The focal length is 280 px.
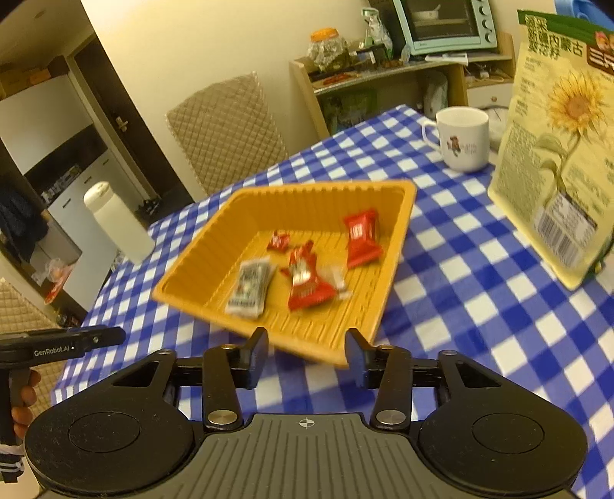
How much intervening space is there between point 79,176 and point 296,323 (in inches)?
107.68

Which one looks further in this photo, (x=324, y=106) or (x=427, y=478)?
(x=324, y=106)

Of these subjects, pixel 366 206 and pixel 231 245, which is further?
pixel 231 245

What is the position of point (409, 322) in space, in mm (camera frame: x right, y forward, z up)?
(98, 259, -55)

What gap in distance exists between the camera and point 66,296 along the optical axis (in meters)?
1.576

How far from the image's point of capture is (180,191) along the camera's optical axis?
2.883 m

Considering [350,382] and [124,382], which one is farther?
[350,382]

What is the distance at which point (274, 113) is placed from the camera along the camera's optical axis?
1212mm

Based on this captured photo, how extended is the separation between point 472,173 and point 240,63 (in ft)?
3.714

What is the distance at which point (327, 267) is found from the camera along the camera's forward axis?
12.99 inches

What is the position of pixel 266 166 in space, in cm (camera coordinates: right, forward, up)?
(-17.9, 120.7, 44.0)

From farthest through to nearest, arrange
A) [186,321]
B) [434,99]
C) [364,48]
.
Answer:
1. [434,99]
2. [364,48]
3. [186,321]

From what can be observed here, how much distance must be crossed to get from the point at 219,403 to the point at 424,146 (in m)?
0.526

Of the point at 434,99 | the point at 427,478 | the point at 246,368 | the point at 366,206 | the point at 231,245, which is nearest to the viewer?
the point at 427,478

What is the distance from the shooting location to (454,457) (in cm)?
4.1

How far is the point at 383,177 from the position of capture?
43.2cm

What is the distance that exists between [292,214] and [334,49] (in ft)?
2.974

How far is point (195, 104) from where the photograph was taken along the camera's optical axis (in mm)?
1001

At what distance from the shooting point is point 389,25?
2.626 ft

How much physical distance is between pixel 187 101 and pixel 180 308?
3.538ft

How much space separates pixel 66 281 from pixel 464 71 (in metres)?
2.695

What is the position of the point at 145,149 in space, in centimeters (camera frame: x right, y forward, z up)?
(-177.6, 262.0, 127.7)

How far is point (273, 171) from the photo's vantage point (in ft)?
1.921
